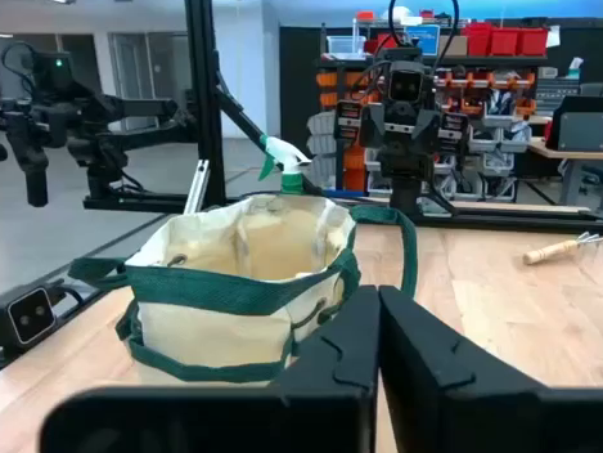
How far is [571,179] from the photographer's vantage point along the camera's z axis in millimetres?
2479

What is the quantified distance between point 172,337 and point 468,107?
246.0 centimetres

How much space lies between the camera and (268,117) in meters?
5.34

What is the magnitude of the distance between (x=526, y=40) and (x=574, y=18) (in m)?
3.07

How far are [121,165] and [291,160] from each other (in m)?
0.44

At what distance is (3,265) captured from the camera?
111.15 inches

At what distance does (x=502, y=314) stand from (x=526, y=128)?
2.20 m

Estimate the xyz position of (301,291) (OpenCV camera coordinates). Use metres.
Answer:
(0.001, 0.037, 0.234)

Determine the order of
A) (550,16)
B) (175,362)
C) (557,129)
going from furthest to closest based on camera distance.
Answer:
(550,16)
(557,129)
(175,362)

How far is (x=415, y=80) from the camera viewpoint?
558 mm

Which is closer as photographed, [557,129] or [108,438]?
[108,438]

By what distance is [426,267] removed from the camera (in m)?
0.58

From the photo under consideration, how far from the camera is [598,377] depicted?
342 mm

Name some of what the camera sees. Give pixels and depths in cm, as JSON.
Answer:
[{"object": "bag", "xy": [243, 292], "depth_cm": 22.1}, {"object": "rake", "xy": [563, 249], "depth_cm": 59.1}]

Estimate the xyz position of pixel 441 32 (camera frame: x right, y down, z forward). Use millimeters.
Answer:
(807, -1111, 2307)

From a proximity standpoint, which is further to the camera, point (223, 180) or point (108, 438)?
point (223, 180)

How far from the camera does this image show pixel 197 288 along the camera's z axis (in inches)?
8.89

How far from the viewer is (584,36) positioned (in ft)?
14.25
